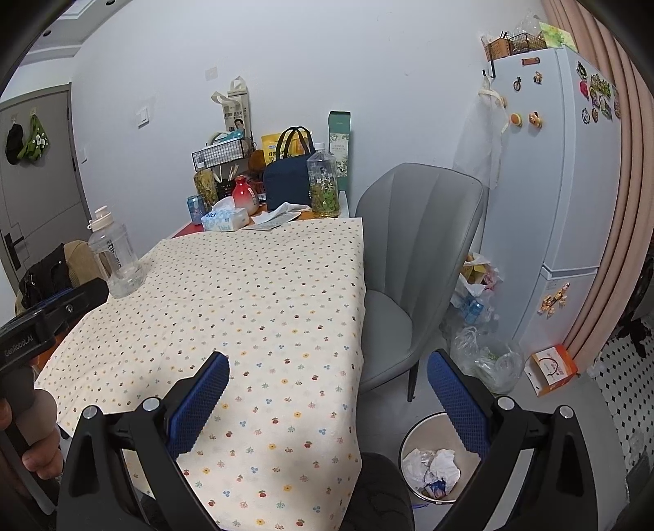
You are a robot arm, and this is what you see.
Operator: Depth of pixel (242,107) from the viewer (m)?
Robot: 0.847 meters or so.
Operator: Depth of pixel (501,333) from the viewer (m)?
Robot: 0.999 meters or so.
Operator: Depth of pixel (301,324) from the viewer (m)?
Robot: 0.374 meters or so.
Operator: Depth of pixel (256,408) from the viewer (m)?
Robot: 0.257 meters or so.
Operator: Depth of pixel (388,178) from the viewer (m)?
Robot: 0.797 meters or so.
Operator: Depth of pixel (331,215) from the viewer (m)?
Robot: 0.765 meters or so.
